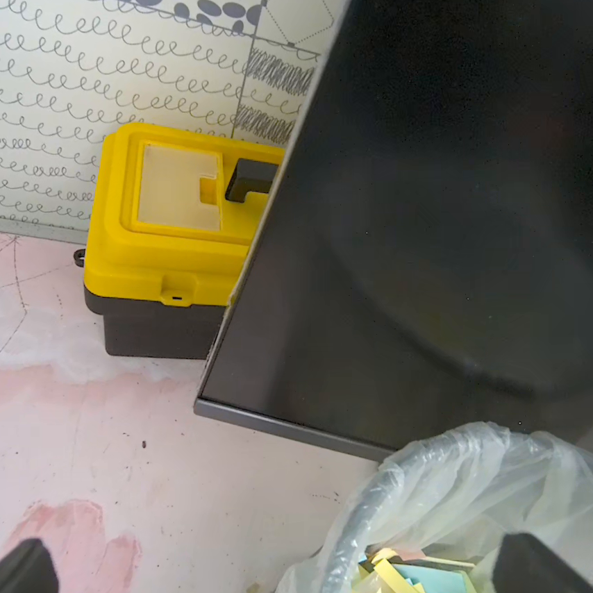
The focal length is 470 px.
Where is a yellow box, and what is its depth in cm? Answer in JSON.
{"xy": [171, 258], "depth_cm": 38.0}
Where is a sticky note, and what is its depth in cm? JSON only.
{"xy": [394, 582], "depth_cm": 34.4}
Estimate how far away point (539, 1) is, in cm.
12.4
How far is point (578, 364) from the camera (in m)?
0.23
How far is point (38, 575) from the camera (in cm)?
9.0
